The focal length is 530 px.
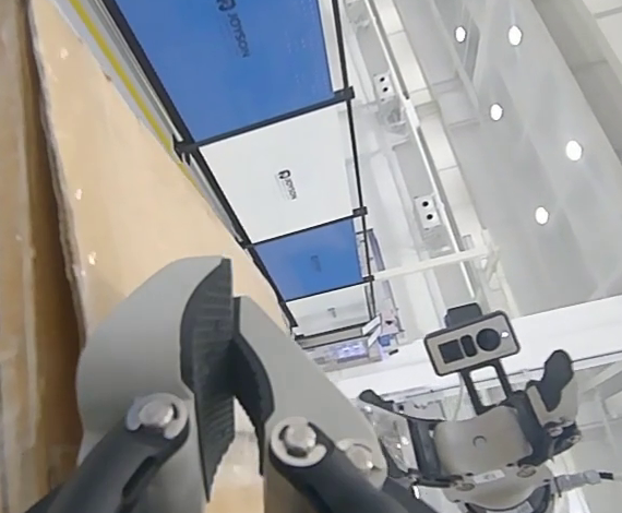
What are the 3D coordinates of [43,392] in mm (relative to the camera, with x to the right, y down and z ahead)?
(-51, 26, 92)

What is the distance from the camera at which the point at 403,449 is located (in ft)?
1.109

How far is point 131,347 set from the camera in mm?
93

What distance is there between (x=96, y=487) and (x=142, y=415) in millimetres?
14

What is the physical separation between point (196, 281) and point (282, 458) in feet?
0.132

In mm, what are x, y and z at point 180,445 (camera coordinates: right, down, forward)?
(-21, 30, 80)

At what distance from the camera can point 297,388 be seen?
99 millimetres

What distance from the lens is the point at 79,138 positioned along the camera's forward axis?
0.413 feet

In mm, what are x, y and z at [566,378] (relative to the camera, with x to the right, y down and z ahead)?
(142, 68, 308)

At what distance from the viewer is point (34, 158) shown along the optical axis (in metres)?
0.110

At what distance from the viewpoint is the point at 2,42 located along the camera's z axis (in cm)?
11.8

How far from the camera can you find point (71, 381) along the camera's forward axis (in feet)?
0.328

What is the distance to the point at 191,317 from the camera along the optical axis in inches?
3.92

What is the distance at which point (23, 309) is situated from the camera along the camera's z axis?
9.6 cm

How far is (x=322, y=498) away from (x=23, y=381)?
0.060m
